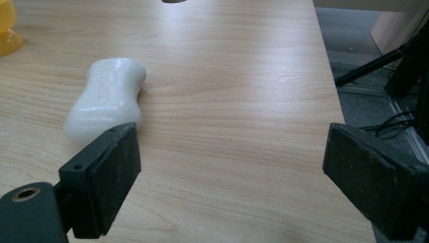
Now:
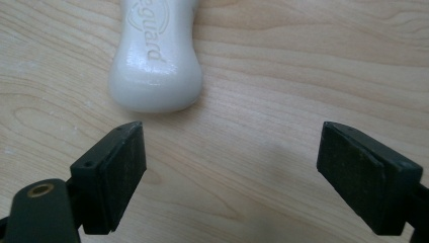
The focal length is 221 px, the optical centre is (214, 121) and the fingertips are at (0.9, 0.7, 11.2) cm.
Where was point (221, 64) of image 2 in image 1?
[160, 115]
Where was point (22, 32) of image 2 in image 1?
[4, 115]
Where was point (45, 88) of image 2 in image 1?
[6, 148]
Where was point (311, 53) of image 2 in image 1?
[227, 102]
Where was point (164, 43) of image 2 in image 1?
[111, 92]
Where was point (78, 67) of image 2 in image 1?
[43, 130]
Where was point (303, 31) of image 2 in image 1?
[219, 92]
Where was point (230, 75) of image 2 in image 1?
[167, 121]
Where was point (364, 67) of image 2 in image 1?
[268, 105]
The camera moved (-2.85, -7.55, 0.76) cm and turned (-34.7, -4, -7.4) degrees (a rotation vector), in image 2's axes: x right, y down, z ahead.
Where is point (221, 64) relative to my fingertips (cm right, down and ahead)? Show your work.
Match in image 1: (160, 115)
Lens distortion: small
Without the rotation = (160, 115) rotated by (34.7, 4, 7.4) degrees = (177, -48)
Disparity in y = -48 - 64 = -112 px
Pixels from centre = -48 - 121 = -169 px
Depth = (focal length * move down - pixels from centre * move ahead) / disparity = (221 * (-7.55) - (-169) * 0.76) / (-112) = (-1668.55 - (-128.44)) / (-112) = -1540.11 / (-112) = 13.8 cm
Right of the camera = (x - centre x) * depth / focal length = (221 - 214) * 13.8 / 221 = 0.4 cm
Down from the camera = (y - centre y) * depth / focal length = (64 - 121) * 13.8 / 221 = -3.6 cm
Offset = (right, down, depth) - fingertips = (0.4, -3.6, 13.8) - (0.9, 0.7, 11.2) = (-0.5, -4.3, 2.6) cm
Would the fingertips close on that exact spot? no
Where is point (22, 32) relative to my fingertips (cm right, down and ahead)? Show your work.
Match in image 1: (4, 115)
Lens distortion: small
Without the rotation = (4, 115) rotated by (34.7, 4, 7.4) degrees = (-8, -70)
Disparity in y = -70 - 32 = -102 px
Pixels from centre = -70 - 121 = -191 px
Depth = (focal length * move down - pixels from centre * move ahead) / disparity = (221 * (-7.55) - (-191) * 0.76) / (-102) = (-1668.55 - (-145.16)) / (-102) = -1523.39 / (-102) = 14.9 cm
Right of the camera = (x - centre x) * depth / focal length = (22 - 214) * 14.9 / 221 = -12.9 cm
Down from the camera = (y - centre y) * depth / focal length = (32 - 121) * 14.9 / 221 = -6.0 cm
Offset = (right, down, depth) - fingertips = (-12.9, -6.0, 14.9) - (0.9, 0.7, 11.2) = (-13.8, -6.7, 3.7) cm
Would the fingertips close on that exact spot? no
